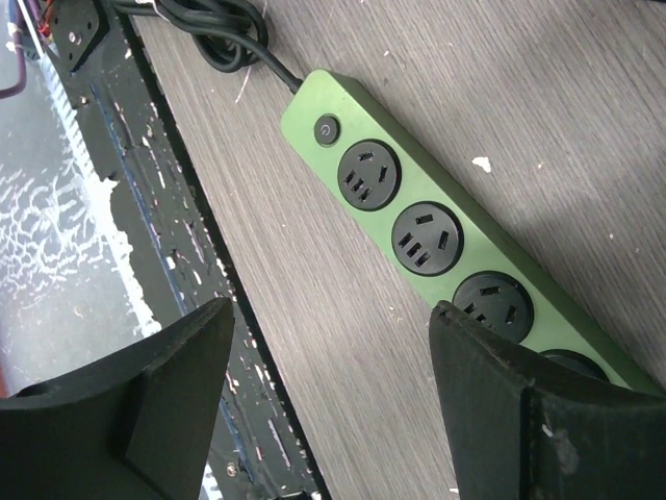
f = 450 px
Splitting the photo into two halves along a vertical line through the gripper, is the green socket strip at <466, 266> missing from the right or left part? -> Left.
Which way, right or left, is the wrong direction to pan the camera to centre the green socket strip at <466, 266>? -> Left.
